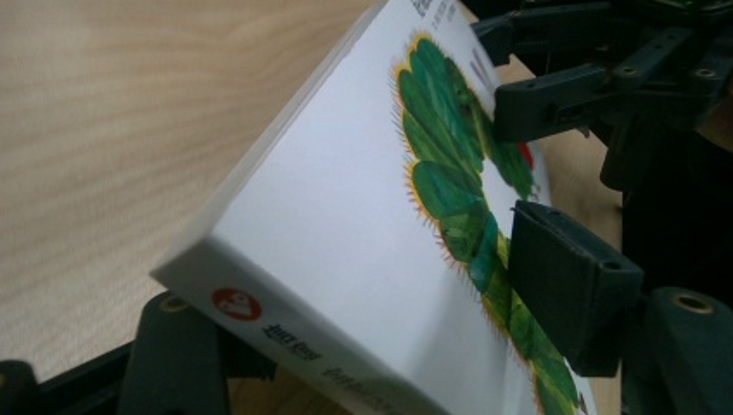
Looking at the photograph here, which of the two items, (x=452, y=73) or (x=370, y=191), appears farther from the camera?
(x=452, y=73)

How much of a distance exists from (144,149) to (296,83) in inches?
3.26

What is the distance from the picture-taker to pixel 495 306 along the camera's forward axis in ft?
0.288

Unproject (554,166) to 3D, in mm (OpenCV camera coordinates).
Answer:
(153, -33, 308)

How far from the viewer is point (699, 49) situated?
0.150m

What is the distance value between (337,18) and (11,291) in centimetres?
22.2

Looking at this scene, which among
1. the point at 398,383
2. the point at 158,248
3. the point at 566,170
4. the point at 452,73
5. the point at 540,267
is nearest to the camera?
the point at 398,383

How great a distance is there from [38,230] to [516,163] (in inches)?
6.39

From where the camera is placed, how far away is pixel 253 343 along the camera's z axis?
0.061 m

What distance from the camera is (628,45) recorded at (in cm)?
18.2

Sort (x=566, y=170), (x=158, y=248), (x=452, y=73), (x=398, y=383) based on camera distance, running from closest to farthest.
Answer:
(x=398, y=383)
(x=158, y=248)
(x=452, y=73)
(x=566, y=170)

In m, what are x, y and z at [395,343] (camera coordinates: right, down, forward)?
(0.005, 0.023, 0.063)

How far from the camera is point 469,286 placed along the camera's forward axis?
0.083 m

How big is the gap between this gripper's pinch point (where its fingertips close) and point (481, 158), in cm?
4.0

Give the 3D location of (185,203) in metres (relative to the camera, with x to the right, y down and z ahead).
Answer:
(-0.057, -0.001, 0.117)

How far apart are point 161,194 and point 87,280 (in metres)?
0.032

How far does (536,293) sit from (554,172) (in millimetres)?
251

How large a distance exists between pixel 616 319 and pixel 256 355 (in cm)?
6.4

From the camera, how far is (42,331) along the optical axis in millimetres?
83

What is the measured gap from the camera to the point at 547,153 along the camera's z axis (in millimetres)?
317

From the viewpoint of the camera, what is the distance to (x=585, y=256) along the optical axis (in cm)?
6.8

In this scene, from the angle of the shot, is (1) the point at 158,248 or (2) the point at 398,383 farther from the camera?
(1) the point at 158,248

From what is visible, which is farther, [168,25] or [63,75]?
[168,25]

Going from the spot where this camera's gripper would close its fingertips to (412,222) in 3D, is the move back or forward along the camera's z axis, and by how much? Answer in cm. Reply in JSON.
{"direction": "back", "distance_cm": 3.4}

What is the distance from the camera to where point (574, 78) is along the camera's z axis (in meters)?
0.137

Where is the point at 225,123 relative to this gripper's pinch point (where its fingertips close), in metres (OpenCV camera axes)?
(-0.064, -0.034, 0.032)

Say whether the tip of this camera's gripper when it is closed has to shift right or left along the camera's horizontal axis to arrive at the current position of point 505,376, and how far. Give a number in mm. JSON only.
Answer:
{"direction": "right", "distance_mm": 20}
